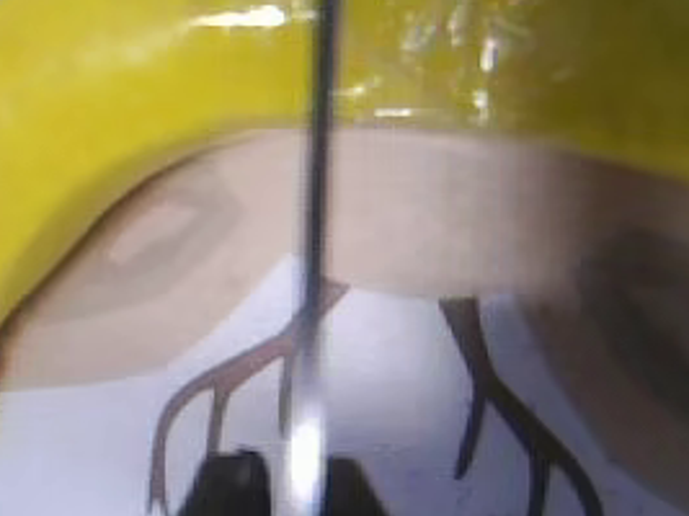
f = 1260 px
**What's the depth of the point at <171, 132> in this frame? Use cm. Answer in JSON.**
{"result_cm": 17.8}

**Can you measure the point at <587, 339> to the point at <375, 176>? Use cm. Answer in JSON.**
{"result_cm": 4.0}

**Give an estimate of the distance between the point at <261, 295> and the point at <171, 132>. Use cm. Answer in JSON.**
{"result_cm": 3.5}

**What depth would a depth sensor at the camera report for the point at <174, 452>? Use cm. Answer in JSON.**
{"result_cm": 20.7}

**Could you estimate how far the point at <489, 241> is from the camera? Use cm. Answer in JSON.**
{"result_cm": 19.3}

